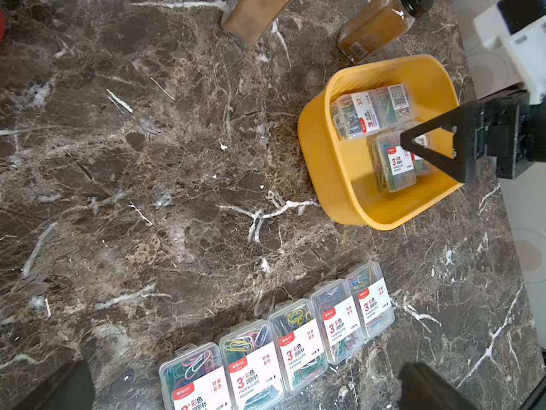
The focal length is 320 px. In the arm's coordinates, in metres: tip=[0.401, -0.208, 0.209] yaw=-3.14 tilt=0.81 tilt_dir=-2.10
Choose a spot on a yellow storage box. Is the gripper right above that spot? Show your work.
Yellow storage box: at (354, 201)
Where the gripper would land: (133, 306)
Gap right in the picture: about 0.191 m
Gap up in the picture: about 0.089 m
Picture right, in the arm's axes = (cos(yaw), sin(yaw)) = (cos(-3.14), sin(-3.14)) = (-1.000, -0.002)
Picture up, in the arm's axes = (-sin(yaw), cos(yaw)) = (0.002, -1.000)
Move = gap right * picture right + gap up * picture up = 0.191 * (-1.000, -0.002) + 0.089 * (0.002, -1.000) = (-0.191, -0.089) m
Goal = tip + move = (0.401, -0.208) + (-0.191, -0.089) = (0.210, -0.297) m
Length of the move = sqrt((-0.191)^2 + (-0.089)^2) = 0.211 m
Lined up (within 0.02 m)? 0.211 >= 0.02, so no
